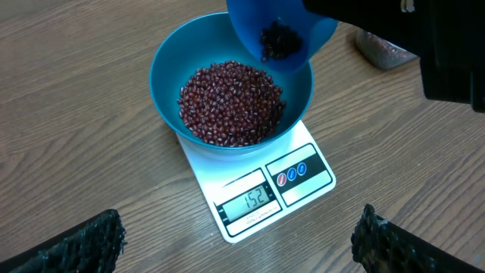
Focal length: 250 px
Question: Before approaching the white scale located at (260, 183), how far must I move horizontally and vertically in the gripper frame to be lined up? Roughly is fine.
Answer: It's 2 centimetres right and 10 centimetres down.

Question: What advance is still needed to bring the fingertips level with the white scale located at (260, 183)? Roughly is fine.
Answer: Approximately 17 centimetres.

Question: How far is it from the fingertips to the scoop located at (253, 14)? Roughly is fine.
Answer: roughly 18 centimetres

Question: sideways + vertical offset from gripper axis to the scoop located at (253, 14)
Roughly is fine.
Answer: Move the gripper 1 centimetre right and 7 centimetres up.

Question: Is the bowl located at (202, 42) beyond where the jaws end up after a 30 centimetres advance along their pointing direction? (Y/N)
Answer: N

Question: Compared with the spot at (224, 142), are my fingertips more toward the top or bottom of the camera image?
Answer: The fingertips are nearer the bottom of the camera image than the spot at (224, 142).

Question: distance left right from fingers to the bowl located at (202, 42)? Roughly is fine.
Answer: Looks like 5 centimetres left.

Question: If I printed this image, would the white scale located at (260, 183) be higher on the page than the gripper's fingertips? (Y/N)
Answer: Y.

